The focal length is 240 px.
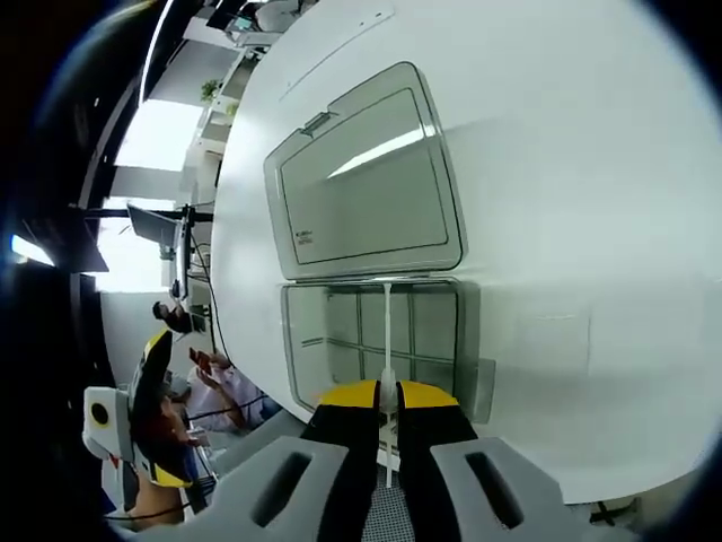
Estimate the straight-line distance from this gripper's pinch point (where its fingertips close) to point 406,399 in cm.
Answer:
4.0

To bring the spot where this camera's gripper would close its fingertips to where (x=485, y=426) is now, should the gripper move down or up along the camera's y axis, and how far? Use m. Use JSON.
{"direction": "down", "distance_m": 0.055}

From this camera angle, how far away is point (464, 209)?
15.1 cm

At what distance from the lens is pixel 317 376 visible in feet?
0.731

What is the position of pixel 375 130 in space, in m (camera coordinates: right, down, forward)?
(-0.003, -0.085, 0.123)

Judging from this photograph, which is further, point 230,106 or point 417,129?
point 230,106

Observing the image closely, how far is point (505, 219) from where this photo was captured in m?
0.133

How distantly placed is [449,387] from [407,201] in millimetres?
130

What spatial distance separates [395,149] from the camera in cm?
12.1

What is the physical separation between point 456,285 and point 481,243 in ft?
0.174

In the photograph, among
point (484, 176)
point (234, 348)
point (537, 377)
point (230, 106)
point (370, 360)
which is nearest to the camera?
point (537, 377)

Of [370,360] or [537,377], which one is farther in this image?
[370,360]

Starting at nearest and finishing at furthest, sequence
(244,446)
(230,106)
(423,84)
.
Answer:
(423,84)
(244,446)
(230,106)

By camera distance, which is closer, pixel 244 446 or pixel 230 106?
pixel 244 446

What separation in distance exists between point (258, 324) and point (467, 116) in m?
0.401

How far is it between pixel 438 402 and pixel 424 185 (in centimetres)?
10.4

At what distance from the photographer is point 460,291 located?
4.24 inches

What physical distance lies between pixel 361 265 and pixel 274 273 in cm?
21.0

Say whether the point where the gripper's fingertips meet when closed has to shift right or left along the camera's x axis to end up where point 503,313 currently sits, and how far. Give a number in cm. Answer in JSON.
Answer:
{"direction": "right", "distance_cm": 6.7}

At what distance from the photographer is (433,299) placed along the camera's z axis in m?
0.163

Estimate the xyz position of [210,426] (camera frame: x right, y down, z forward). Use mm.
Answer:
(-864, 776, 790)

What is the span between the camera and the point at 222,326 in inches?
20.92

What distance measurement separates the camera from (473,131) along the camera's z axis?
0.468 ft

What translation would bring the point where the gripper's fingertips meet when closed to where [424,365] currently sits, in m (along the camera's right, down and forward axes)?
(0.022, 0.013, 0.039)

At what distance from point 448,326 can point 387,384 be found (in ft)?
0.219

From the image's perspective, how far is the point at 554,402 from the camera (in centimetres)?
10.6

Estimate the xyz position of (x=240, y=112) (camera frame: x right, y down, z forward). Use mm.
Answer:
(-510, -594, 611)
